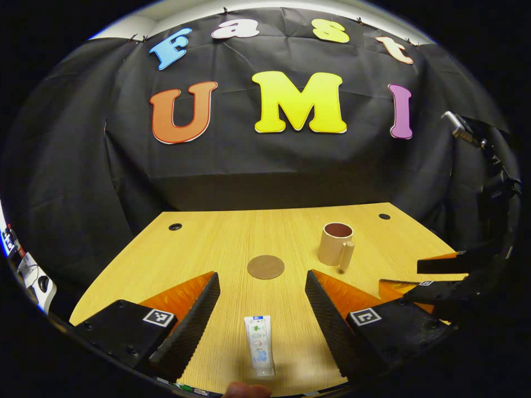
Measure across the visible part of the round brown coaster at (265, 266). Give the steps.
Real span ≈ 8.4 cm
Edge pixels: (247, 267), (284, 267)
Apparent span = 284 - 247 = 37 px
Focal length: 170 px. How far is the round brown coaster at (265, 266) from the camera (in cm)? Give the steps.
Depth = focal length × real span / apparent span = 170 × 8.4 / 37 = 38.6 cm
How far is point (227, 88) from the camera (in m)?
0.545
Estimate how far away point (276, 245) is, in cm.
46.1
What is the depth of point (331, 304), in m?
0.086
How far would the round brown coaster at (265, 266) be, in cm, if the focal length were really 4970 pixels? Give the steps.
Depth = focal length × real span / apparent span = 4970 × 8.4 / 37 = 1128.3 cm
